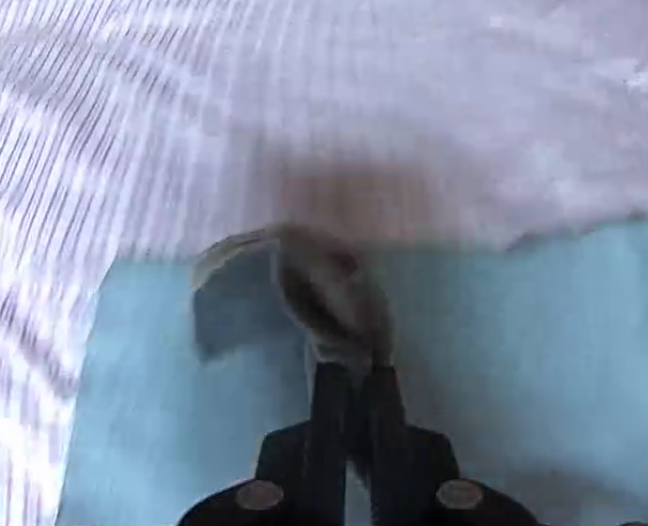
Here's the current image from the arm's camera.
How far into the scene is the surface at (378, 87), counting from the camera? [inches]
12.5 in

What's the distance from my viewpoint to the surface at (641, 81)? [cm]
37.3 cm

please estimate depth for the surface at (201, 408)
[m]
0.205 m

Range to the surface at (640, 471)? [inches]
8.5 in

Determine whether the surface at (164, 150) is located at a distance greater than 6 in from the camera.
Yep

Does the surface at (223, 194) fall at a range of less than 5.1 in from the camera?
Nope

